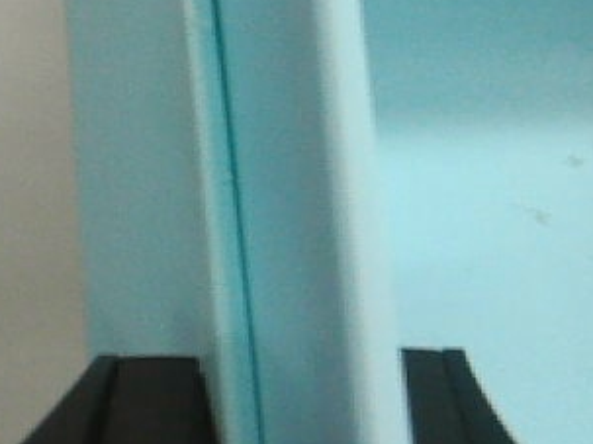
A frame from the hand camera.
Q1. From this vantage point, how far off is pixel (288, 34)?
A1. About 0.091 m

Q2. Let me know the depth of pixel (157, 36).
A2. About 0.126 m

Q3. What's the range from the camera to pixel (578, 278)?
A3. About 0.227 m

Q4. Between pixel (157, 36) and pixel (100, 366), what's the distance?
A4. About 0.045 m

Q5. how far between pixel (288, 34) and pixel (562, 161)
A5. About 0.152 m

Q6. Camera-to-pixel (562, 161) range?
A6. About 0.229 m

